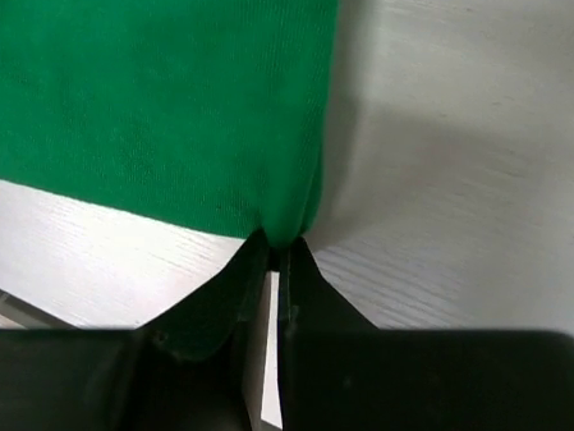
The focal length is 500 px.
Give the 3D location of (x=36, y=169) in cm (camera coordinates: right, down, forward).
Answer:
(-8.7, -1.6, 17.5)

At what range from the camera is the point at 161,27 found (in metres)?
0.12

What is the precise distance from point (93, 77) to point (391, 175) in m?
0.09

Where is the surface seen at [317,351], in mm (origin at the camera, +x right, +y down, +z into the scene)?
(2, 10, 36)

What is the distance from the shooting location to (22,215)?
21.9 cm

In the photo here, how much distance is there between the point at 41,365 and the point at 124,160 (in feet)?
0.41

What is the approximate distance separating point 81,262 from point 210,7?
0.15m

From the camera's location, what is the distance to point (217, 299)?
0.308ft

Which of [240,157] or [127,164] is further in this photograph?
[127,164]

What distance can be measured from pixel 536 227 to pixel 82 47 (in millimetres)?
122

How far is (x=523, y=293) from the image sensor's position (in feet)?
0.41

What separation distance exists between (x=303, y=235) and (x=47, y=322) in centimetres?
20.6

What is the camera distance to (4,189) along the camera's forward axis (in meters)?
0.21

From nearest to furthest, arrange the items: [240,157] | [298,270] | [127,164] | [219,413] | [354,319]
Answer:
[219,413] < [354,319] < [298,270] < [240,157] < [127,164]

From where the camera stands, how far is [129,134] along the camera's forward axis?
144mm

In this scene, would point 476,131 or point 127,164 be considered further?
point 127,164

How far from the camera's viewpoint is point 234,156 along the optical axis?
0.431ft

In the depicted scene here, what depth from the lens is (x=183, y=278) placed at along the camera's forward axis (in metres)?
0.19

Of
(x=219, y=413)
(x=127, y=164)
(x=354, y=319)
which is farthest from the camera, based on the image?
(x=127, y=164)

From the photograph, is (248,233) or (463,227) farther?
(248,233)

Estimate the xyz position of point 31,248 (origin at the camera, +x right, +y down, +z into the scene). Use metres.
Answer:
(-0.119, 0.015, 0.235)

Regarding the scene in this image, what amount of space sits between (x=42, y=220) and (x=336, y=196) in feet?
0.47

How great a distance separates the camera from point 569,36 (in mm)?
84
